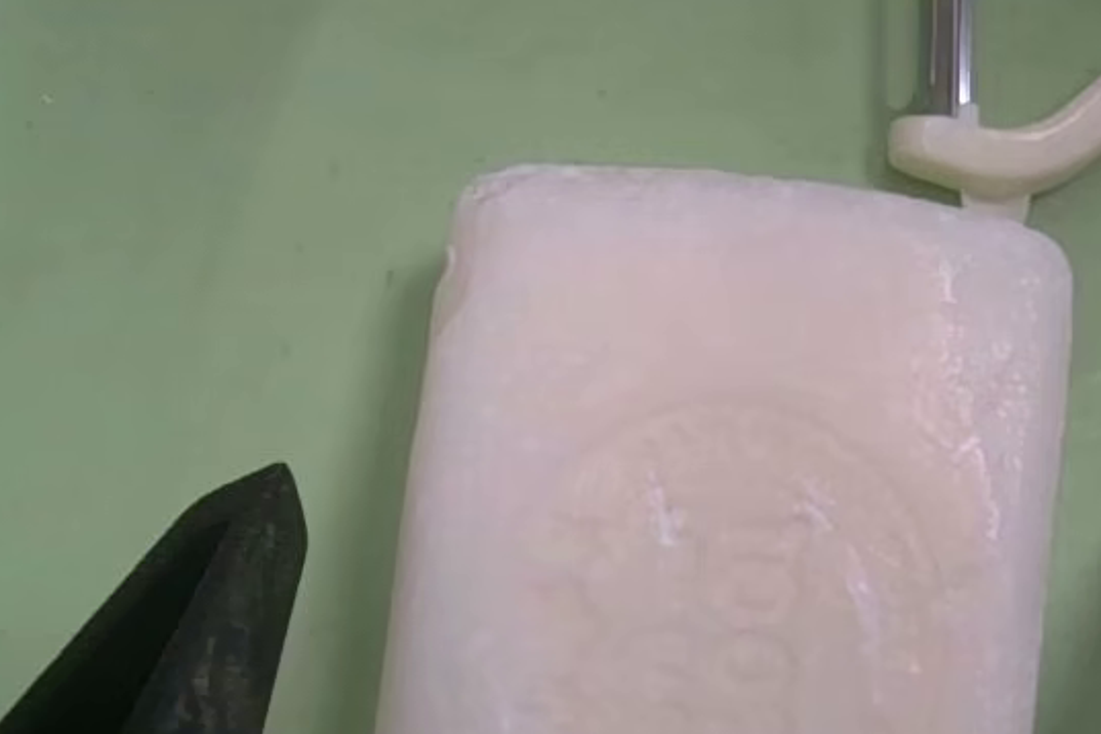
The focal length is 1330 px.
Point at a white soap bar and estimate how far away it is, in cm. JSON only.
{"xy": [716, 653], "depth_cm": 11.7}
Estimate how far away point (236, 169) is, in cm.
14.6
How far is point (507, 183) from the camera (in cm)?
12.2
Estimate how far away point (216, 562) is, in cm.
10.4
